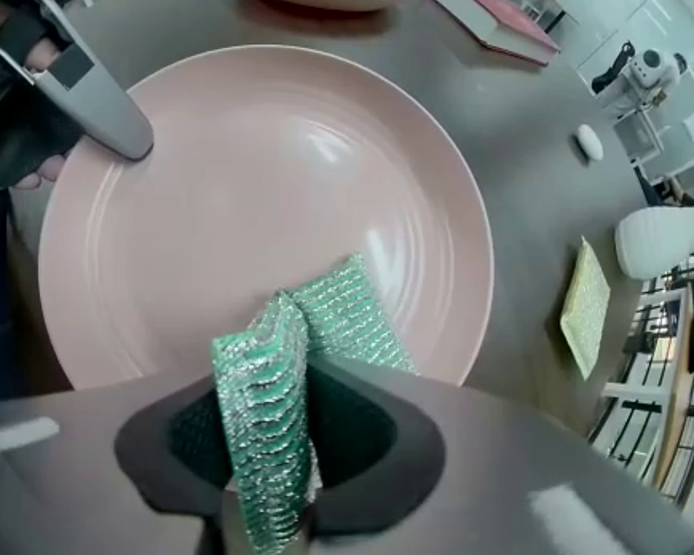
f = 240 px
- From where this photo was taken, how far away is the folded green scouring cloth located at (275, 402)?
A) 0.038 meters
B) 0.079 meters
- B
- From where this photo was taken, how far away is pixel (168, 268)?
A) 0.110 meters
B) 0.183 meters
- A
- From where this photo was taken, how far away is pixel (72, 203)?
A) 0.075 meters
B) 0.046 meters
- A
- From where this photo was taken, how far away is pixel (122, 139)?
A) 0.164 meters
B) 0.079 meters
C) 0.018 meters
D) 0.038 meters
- B
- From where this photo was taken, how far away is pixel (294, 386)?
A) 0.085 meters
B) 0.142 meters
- A
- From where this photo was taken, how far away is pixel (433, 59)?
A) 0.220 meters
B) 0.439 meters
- A
